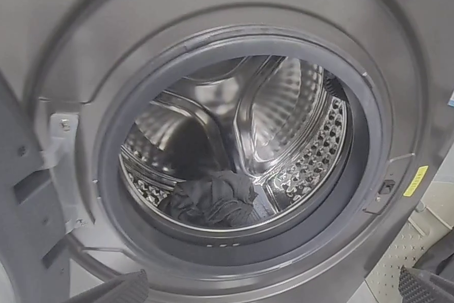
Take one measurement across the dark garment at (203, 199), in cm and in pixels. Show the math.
Actual size ≈ 17.5 cm
Edge pixels: (164, 199), (255, 199)
Size in pixels = 255 − 164 = 91 px
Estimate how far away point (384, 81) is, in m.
0.28
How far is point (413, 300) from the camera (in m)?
0.08
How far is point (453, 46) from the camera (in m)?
0.27
